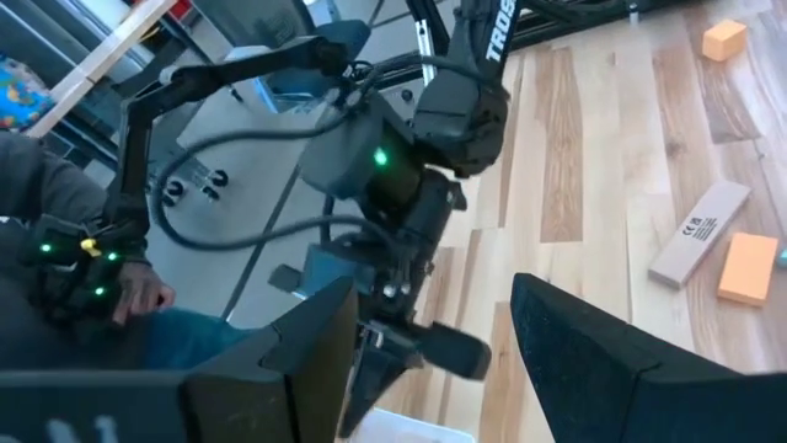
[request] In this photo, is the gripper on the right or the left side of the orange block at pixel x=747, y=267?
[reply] left
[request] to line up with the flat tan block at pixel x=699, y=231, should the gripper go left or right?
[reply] right
